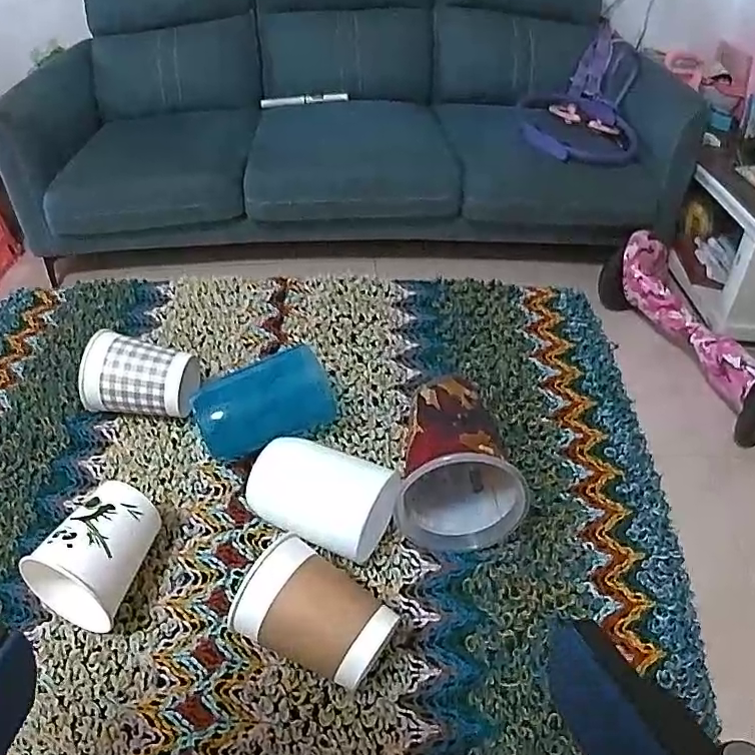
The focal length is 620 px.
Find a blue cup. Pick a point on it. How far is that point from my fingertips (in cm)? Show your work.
Where the fingertips would meet: at (299, 619), depth ~ 12.9 cm
Blue cup: at (265, 405), depth ~ 44.4 cm
Forward = object depth - fingertip depth = 44.4 - 12.9 = 31.5 cm
Right of the fingertips ~ -2.1 cm
Down from the fingertips ~ -6.8 cm
Distance = sqrt(forward**2 + right**2 + down**2) = sqrt(31.5**2 + (-2.1)**2 + (-6.8)**2) = 32.3 cm
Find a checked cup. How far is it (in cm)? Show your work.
Location: (137, 374)
Edges: (128, 414), (149, 342)
Span in pixels = sqrt((149 - 128)**2 + (414 - 342)**2) = 75 px
Real span ~ 5.9 cm
Distance from the camera = focal length * real span / span in pixels = 620 * 5.9 / 75 = 48.8 cm
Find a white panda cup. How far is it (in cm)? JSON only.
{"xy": [92, 555], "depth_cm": 35.3}
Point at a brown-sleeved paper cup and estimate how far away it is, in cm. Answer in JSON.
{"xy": [315, 612], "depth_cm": 32.5}
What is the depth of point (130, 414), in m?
0.51
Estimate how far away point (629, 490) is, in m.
0.43
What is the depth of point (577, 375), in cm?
51.6
